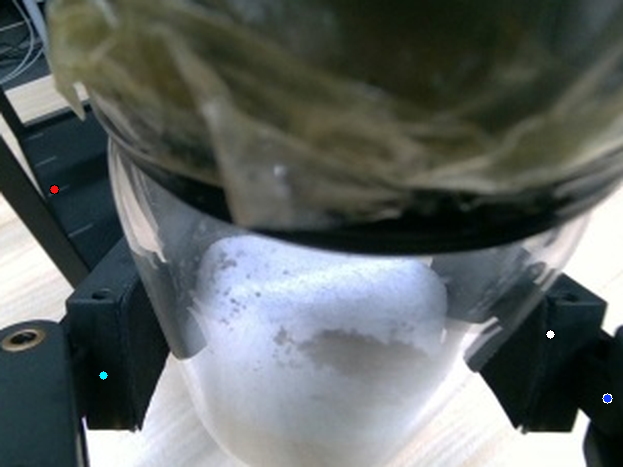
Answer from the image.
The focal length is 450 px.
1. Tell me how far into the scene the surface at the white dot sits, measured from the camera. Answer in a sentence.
Its depth is about 3.0 inches.
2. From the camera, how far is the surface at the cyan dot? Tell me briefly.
Maybe 2.8 inches.
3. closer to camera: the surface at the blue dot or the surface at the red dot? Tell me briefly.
The surface at the blue dot, it seems.
